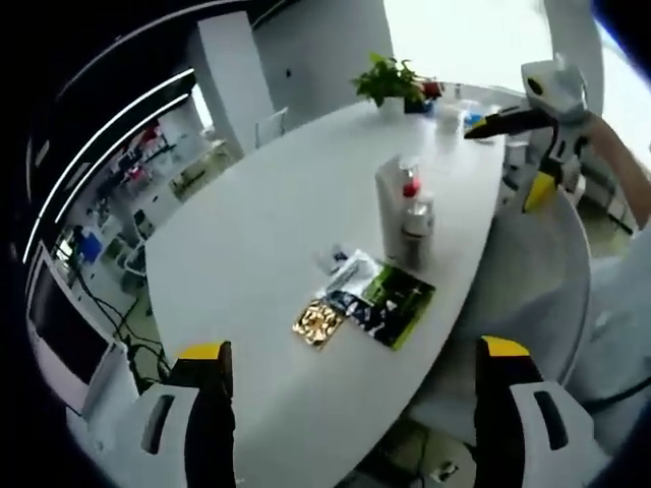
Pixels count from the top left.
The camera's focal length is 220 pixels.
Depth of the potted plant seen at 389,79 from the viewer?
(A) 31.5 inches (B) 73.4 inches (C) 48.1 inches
(A)
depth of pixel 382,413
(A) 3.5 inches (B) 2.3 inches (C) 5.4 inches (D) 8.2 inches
(D)
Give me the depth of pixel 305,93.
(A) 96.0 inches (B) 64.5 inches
(A)
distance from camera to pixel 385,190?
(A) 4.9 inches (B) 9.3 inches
(B)
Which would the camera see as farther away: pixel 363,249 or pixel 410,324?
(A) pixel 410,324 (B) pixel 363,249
(B)
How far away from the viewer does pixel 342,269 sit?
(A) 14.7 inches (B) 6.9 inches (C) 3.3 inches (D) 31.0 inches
(A)
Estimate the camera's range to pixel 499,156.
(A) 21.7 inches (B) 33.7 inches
(A)
